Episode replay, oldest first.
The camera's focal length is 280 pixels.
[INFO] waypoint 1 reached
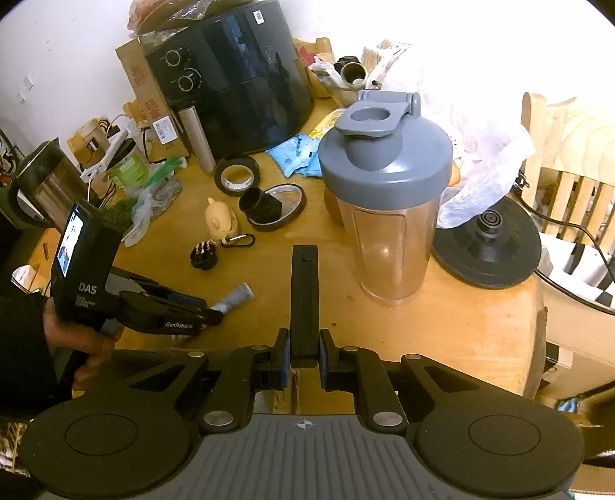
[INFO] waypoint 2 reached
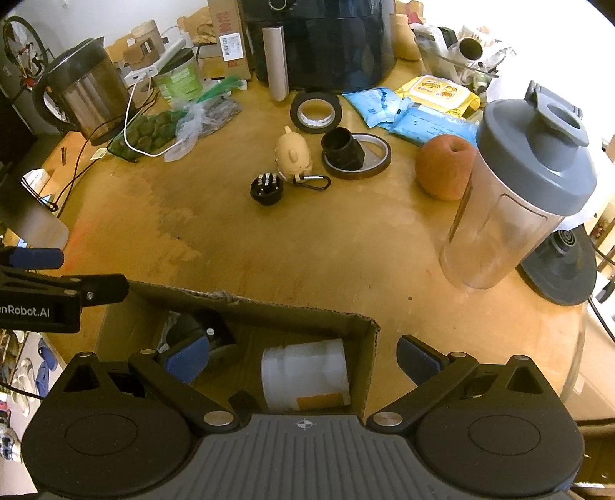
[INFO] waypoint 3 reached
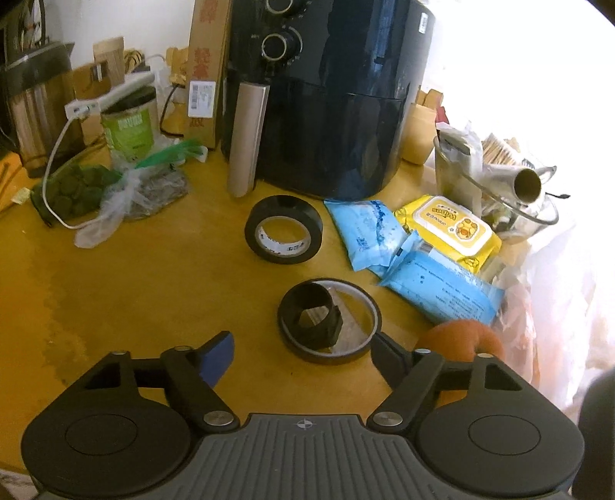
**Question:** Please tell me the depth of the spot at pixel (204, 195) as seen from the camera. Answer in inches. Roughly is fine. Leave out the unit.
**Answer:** 14

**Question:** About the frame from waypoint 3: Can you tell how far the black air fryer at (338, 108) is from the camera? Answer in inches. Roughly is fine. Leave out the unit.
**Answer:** 11

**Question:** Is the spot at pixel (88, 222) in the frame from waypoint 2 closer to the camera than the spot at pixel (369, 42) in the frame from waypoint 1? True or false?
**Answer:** true

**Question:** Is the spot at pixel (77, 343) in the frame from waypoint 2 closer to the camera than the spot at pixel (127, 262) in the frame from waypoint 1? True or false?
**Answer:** true

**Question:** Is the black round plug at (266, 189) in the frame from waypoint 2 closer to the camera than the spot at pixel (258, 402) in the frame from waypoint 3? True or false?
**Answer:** false

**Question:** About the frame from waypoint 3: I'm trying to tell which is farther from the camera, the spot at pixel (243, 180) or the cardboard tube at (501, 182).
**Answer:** spot at pixel (243, 180)

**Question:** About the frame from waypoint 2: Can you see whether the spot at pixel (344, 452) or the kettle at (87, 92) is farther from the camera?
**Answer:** kettle at (87, 92)

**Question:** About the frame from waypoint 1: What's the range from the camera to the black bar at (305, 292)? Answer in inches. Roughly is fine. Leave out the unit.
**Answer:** 6

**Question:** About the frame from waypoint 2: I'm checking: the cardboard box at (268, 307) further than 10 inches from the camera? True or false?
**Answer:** false

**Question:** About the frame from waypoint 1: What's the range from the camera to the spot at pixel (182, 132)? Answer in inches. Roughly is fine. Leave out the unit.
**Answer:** 21

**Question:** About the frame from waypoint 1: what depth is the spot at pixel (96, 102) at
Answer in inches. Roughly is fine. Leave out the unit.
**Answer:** 36

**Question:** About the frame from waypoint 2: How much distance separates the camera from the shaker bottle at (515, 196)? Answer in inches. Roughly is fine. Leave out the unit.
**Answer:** 5

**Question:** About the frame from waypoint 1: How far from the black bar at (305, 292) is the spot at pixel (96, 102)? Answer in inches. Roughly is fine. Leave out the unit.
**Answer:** 57

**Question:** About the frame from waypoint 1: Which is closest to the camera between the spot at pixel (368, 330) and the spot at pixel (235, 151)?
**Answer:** spot at pixel (368, 330)

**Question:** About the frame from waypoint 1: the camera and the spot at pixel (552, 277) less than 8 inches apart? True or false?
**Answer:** false

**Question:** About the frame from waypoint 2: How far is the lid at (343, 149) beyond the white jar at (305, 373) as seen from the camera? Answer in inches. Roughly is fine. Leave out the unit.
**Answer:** 4

